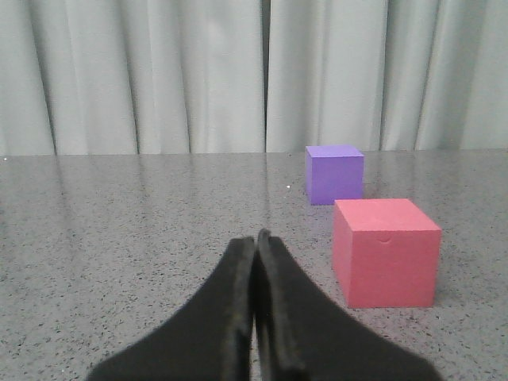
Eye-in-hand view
**In a depth map coloured red for near and blue for far, would the pink-red cube at pixel (x=386, y=241) be bluer than the purple cube at pixel (x=334, y=167)?**
no

**Which side of the image centre has room free of the pink-red cube at pixel (x=386, y=241), right or left?**
left

**Which direction should the purple cube at pixel (x=334, y=167) be pushed, away from the camera or toward the camera, so it ends up the same distance from the lens as the pink-red cube at pixel (x=386, y=241)?**
toward the camera

**Suppose a robot must pull the pink-red cube at pixel (x=386, y=241), not push it, so it ends up further off-centre in the image. Which side of the pink-red cube at pixel (x=386, y=241) should the gripper hold, right or left?**
right

